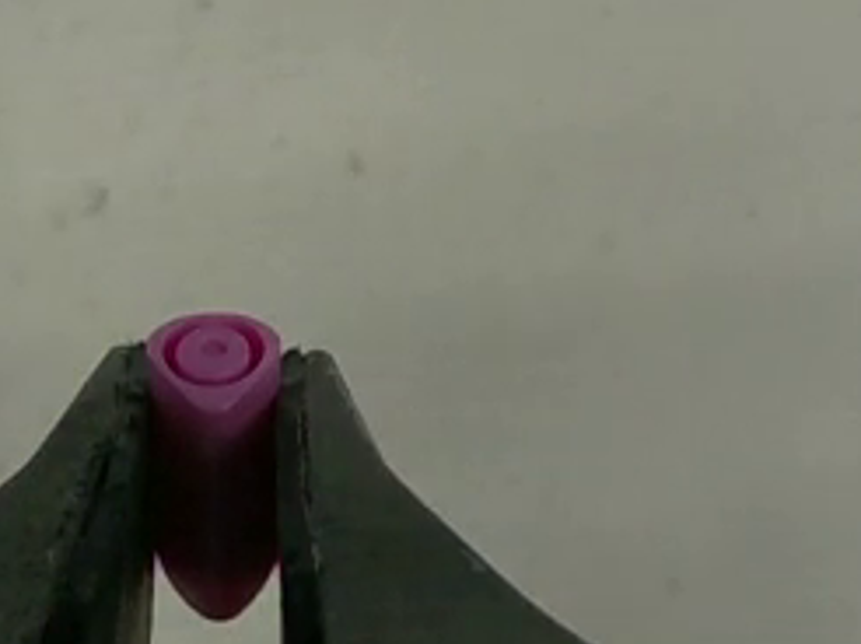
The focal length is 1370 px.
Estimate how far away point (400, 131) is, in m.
0.314
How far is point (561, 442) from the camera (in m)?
0.323
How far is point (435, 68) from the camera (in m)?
0.319
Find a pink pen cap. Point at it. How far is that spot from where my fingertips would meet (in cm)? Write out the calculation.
Where the fingertips would meet: at (243, 366), depth: about 14.8 cm
Pink pen cap: at (215, 365), depth: about 12.6 cm
Forward = object depth - fingertip depth = 12.6 - 14.8 = -2.2 cm
Right of the fingertips: about -0.1 cm
Down from the fingertips: about -0.4 cm
Distance = sqrt(forward^2 + right^2 + down^2) = sqrt((-2.2)^2 + (-0.1)^2 + (-0.4)^2) = 2.2 cm
